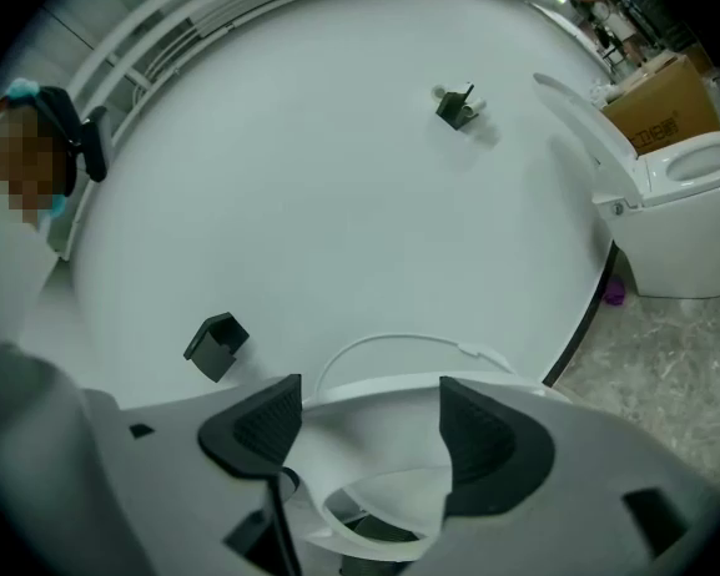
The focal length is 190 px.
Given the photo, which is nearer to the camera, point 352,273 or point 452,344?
point 452,344

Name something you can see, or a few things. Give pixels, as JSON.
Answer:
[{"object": "raised seat", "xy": [376, 392]}]

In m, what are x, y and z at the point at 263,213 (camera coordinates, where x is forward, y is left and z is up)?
(0.507, 0.287, 0.220)

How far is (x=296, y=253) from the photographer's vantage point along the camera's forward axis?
0.513 m

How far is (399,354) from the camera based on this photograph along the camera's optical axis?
255 millimetres

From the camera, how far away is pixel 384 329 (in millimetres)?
524

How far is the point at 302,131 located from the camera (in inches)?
19.40

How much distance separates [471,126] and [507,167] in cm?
20.1

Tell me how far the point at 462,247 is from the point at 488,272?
120mm

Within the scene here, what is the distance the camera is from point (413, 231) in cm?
51.1

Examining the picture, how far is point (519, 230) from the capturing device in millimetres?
510

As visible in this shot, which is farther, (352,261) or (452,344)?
(352,261)

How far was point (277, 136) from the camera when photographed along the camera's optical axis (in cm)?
49.3

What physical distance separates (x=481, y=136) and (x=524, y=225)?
0.359 meters

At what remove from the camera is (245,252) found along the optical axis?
0.513 meters

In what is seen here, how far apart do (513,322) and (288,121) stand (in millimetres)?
1021

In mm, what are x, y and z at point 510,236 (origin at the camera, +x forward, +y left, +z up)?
(512, -502, 171)
